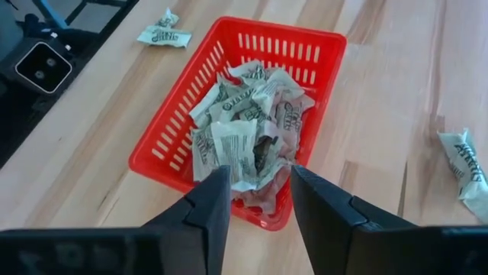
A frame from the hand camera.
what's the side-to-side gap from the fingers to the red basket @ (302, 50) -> Right by 3.9 centimetres
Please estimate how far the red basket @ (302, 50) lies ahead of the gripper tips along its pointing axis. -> 12.7 centimetres
